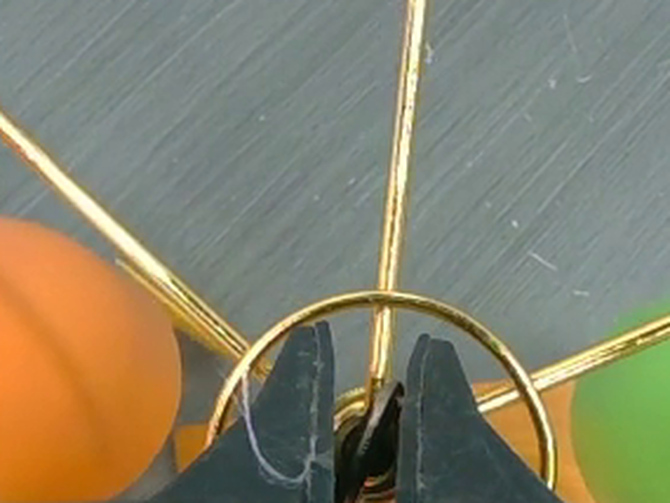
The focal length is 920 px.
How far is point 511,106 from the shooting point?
0.511 meters

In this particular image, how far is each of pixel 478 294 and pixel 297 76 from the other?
0.163 meters

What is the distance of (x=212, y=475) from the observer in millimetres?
89

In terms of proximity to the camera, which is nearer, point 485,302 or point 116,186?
point 485,302

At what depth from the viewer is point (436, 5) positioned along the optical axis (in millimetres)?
534

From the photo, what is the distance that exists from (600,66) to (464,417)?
44.8 centimetres

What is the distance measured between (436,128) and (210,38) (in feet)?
0.467

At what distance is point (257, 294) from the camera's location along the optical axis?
490 millimetres

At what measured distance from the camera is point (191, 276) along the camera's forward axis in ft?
1.628

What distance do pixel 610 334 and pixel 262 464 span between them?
0.407 m

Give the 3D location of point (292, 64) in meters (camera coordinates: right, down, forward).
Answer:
(-0.024, -0.107, 0.529)

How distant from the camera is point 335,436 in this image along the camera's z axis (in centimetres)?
10.2

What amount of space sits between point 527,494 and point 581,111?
45.2 centimetres

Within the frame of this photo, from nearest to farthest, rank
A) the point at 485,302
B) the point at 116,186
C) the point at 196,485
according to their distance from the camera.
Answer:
the point at 196,485
the point at 485,302
the point at 116,186

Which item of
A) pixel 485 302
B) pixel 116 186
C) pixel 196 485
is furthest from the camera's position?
pixel 116 186

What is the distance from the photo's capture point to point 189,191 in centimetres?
51.1

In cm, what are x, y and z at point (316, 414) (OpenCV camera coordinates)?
(-0.2, 1.9, 10.6)

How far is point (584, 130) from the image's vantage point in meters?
0.504

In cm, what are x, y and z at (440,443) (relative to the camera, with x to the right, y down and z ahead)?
(1.1, 2.0, 9.7)

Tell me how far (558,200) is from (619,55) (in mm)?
97

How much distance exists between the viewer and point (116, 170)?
1.699ft

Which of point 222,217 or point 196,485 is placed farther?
point 222,217
